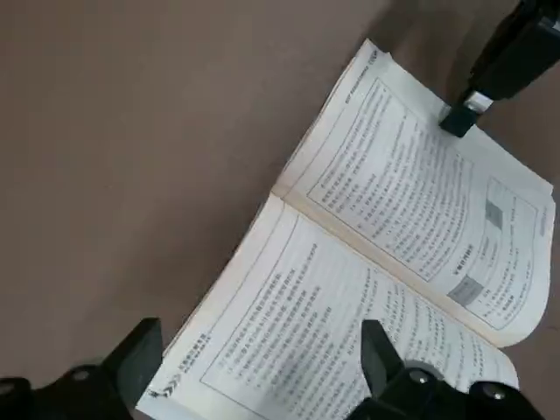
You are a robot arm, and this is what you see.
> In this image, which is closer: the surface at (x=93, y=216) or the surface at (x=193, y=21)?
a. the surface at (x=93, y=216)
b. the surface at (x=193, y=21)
a.
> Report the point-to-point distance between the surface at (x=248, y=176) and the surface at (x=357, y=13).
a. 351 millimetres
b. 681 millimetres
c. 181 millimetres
c.
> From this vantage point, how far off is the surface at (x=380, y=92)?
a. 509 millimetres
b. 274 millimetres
b.
